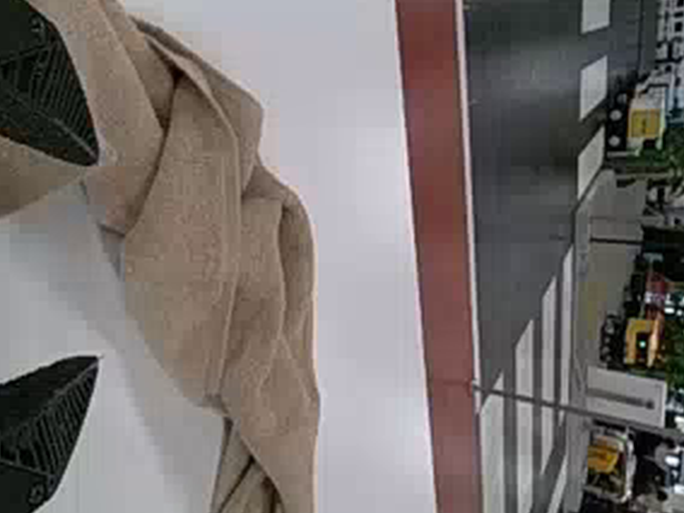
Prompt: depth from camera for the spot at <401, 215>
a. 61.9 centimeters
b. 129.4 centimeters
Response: a.

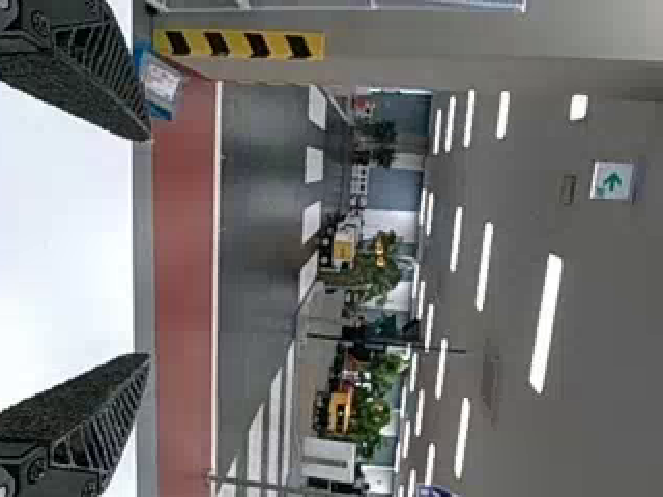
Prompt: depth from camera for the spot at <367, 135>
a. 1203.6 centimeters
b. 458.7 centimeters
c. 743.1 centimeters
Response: a.

